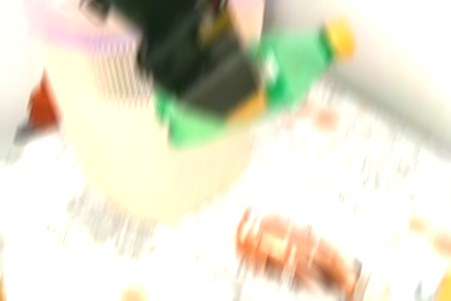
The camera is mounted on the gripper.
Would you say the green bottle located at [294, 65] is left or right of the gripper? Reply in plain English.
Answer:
Right for the green bottle located at [294, 65].
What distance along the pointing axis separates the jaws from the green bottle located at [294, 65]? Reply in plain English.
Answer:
Estimated 0.29 m.
